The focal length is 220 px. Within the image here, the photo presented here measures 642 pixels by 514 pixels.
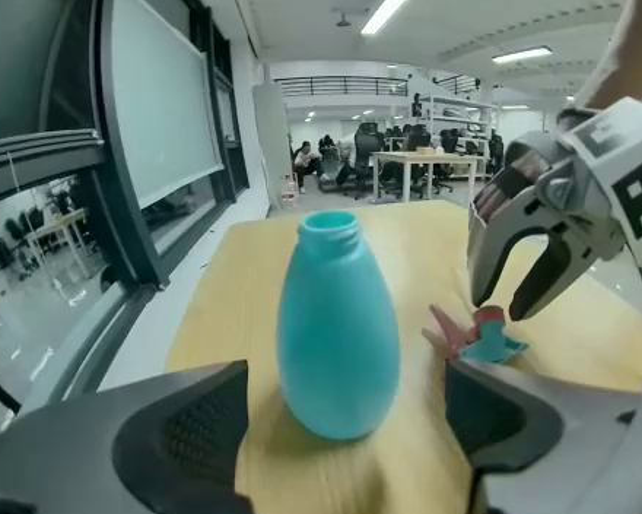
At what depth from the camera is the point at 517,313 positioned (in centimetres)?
15.9

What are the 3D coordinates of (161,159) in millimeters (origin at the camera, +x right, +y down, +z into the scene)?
(-1067, -627, 1241)

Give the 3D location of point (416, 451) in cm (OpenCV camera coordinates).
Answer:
(5.8, 12.9, 10.7)

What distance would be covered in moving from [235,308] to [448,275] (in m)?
0.280

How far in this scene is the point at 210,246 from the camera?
146.6cm

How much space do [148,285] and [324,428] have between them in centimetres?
119.7

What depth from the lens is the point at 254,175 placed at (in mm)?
3368

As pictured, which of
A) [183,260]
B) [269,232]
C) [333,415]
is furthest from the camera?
[183,260]

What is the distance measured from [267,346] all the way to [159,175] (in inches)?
60.80

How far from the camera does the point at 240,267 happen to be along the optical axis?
0.340 meters

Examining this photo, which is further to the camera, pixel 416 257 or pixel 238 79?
pixel 238 79

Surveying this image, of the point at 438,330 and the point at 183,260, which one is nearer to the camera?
the point at 438,330

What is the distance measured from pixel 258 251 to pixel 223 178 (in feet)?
8.166

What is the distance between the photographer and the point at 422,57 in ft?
10.540

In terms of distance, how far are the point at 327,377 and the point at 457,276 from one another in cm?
25.0

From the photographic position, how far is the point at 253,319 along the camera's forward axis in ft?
0.781

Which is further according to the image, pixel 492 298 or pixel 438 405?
pixel 492 298

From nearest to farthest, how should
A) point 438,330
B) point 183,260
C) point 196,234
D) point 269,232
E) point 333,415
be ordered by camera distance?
point 333,415, point 438,330, point 269,232, point 183,260, point 196,234

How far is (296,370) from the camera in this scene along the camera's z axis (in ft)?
0.339

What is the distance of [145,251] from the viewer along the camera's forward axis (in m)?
0.888

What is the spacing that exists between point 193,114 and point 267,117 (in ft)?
5.069

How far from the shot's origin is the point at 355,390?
10.0 cm

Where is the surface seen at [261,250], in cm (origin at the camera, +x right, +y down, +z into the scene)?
(-10.4, -1.1, 38.7)
